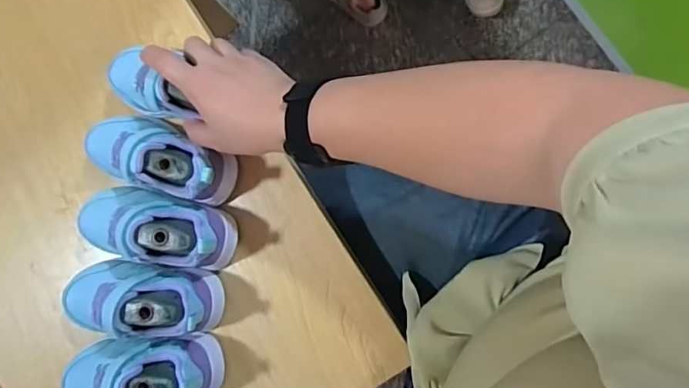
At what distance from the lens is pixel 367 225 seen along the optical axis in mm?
531

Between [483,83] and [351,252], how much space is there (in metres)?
0.247

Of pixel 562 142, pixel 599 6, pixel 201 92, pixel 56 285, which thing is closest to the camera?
pixel 562 142

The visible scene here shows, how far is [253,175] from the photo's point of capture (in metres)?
0.513

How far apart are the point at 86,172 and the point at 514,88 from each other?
457 mm

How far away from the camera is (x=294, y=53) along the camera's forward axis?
4.251ft

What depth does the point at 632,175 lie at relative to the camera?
22.2 cm

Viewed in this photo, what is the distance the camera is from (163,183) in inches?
18.59

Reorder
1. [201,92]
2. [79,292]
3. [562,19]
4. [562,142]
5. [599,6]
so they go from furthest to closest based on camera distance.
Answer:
[562,19]
[599,6]
[79,292]
[201,92]
[562,142]

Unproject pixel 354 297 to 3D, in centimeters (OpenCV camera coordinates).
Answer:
(1.0, 9.5, 49.2)

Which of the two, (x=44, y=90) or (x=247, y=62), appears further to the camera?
(x=44, y=90)

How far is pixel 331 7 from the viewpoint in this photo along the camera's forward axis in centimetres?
126.6

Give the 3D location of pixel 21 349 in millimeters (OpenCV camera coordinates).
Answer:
(-340, 162, 554)

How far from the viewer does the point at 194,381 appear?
0.457m

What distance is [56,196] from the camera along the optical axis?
0.553 meters

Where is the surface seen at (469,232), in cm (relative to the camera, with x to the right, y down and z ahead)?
(11.7, 3.4, 48.7)

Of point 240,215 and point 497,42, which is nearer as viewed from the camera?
point 240,215

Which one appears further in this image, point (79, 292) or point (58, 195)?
point (58, 195)

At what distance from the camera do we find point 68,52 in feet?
1.790

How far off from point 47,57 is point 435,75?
448 millimetres

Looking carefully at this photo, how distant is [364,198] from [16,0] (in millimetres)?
440

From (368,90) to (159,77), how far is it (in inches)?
7.87

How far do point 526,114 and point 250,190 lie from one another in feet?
0.992
